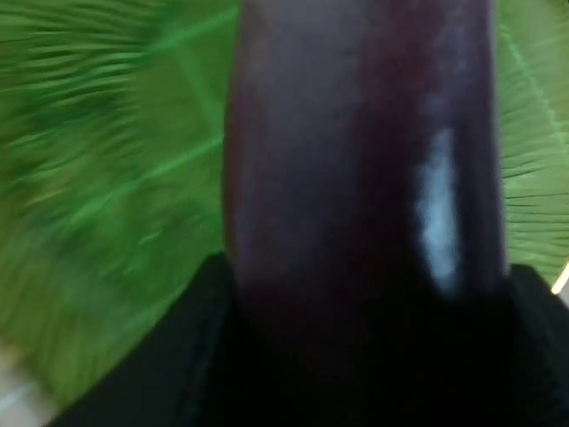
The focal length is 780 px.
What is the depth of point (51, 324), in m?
0.249
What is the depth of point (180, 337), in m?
0.091
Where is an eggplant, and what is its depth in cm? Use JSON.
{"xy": [365, 208], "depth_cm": 9.3}
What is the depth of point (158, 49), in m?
0.290
